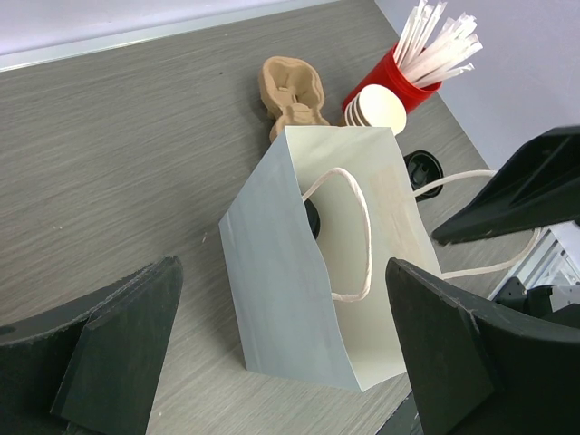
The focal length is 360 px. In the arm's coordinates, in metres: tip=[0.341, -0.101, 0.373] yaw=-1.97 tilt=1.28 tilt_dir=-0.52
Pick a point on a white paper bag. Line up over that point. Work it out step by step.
White paper bag: at (304, 335)
Going straight down, the gripper lands at: (181, 329)
Offset right in the picture ≈ 0.081 m
Offset up in the picture ≈ -0.018 m
Picture right, in the arm's axes = (cos(yaw), sin(yaw)) = (cos(-1.97), sin(-1.97)) = (-0.389, -0.921)
Picture up, in the arm's axes = (-sin(yaw), cos(yaw)) = (0.921, -0.389)
Move = offset right · picture right + offset up · picture up = 0.081 · (-0.389, -0.921) + (-0.018) · (0.921, -0.389) = (-0.048, -0.068) m
Target = tip + move = (0.341, -0.101) + (-0.048, -0.068) = (0.293, -0.169) m
Length of the move = √((-0.048)² + (-0.068)²) = 0.083 m
Already lined up (within 0.02 m)? 0.083 ≥ 0.02, so no
